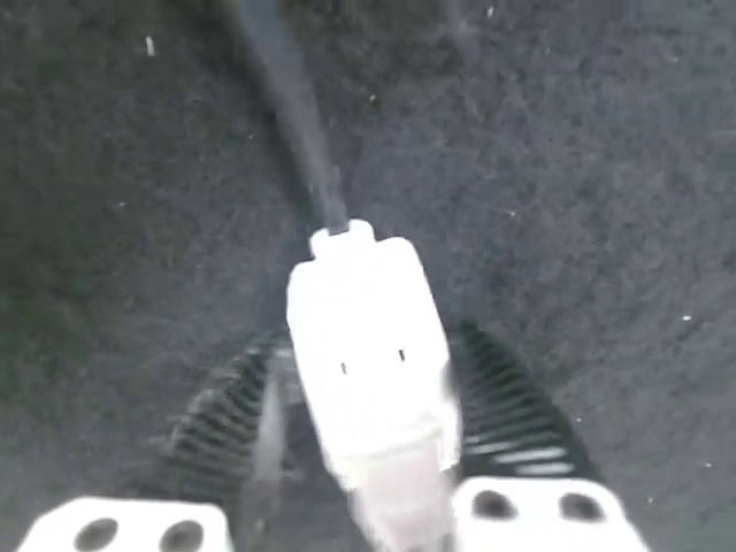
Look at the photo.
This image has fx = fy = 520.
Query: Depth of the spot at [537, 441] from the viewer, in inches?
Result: About 3.5 inches
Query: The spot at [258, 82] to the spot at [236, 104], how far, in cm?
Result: About 0.6 centimeters
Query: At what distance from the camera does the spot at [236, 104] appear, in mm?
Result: About 100 millimeters
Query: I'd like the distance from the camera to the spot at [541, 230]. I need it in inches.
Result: About 4.6 inches
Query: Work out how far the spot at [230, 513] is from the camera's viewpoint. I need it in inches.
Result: About 3.0 inches
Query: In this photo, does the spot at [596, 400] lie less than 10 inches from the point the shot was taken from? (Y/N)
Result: Y
